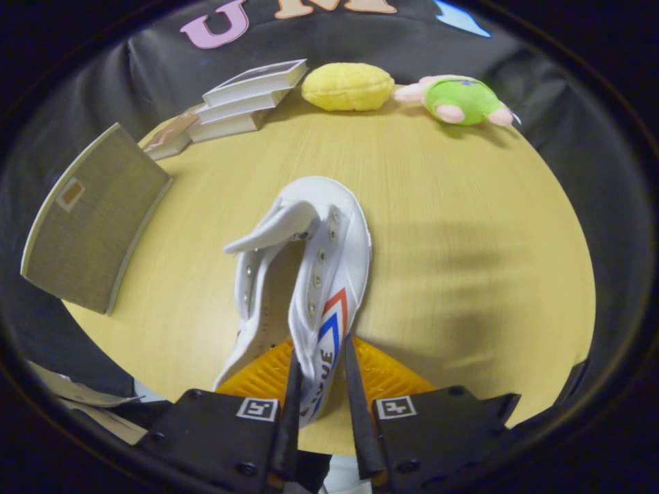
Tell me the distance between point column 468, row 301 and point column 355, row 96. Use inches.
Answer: 14.6
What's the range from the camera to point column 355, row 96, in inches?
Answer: 11.4
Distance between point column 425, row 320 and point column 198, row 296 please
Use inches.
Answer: 8.7
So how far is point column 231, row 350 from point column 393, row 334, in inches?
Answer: 5.6
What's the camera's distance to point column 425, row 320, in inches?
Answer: 6.5
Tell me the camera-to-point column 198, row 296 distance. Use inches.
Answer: 8.0
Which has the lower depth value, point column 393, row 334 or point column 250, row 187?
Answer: point column 393, row 334
